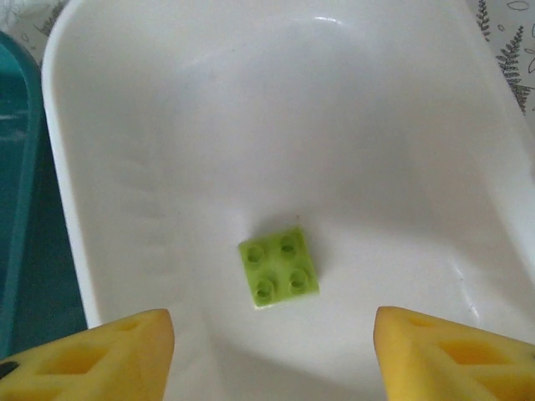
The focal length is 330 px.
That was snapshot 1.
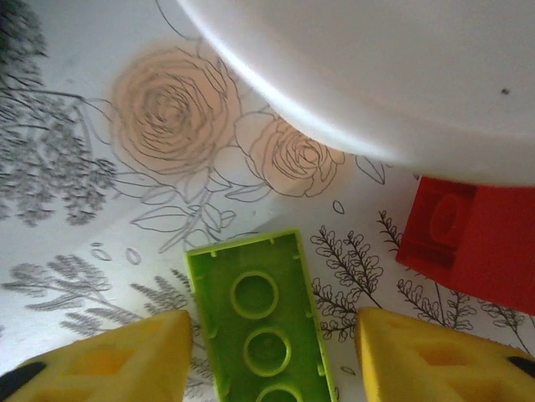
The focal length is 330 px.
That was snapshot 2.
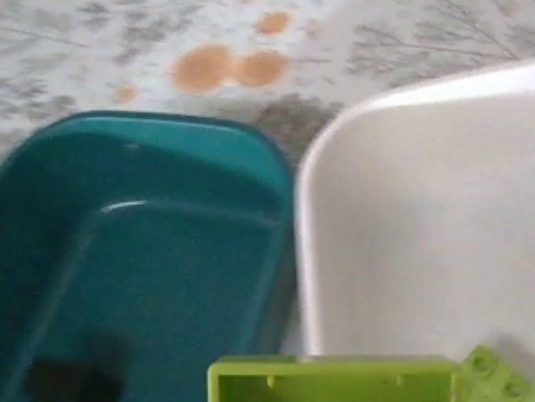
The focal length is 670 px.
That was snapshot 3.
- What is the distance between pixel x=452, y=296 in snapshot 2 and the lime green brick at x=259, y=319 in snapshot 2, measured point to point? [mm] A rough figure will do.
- approx. 60 millimetres
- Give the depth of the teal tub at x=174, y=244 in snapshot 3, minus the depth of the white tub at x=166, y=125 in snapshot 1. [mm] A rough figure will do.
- 175 millimetres
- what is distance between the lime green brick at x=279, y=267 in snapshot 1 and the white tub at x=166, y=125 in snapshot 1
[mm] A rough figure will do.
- approx. 109 millimetres
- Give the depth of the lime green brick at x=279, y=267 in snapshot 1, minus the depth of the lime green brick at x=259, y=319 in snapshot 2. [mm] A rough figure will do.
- 46 millimetres
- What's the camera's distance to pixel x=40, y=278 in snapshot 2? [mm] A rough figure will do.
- approx. 102 millimetres
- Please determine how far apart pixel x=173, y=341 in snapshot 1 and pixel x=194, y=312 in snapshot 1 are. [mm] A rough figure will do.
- approx. 79 millimetres
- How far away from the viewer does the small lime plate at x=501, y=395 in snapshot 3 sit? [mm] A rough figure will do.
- approx. 257 millimetres
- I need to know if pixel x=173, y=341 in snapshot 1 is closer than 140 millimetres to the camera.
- yes
